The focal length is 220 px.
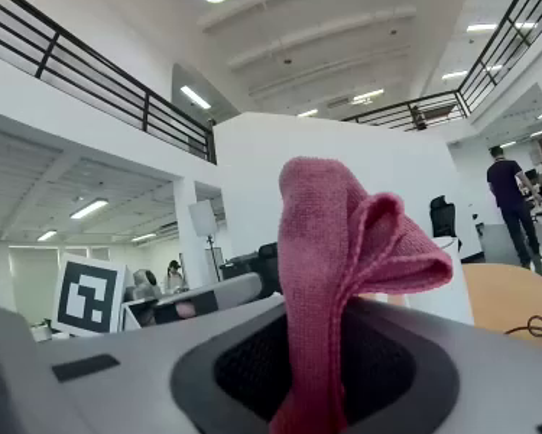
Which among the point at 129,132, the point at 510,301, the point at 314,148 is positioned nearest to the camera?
the point at 510,301

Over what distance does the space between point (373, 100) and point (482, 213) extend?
5.715m

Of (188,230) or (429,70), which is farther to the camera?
(429,70)

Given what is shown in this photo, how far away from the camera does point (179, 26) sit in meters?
3.684

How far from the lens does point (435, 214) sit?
2.604 meters

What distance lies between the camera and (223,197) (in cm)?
409.5

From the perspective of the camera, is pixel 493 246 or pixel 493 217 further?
pixel 493 217

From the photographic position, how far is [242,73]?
5909mm

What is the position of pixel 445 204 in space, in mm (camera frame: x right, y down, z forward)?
(2352, -108, 2381)

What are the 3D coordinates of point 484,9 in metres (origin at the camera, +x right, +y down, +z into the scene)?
(5.450, -5.519, 2.469)

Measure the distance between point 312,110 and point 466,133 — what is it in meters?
5.469

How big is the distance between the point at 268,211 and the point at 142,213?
339.1 cm

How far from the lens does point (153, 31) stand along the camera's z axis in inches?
121.34

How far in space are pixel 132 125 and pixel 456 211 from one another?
16.302ft

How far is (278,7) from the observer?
13.063 feet

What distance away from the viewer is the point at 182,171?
334.6 centimetres

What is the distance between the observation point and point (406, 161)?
2900 millimetres

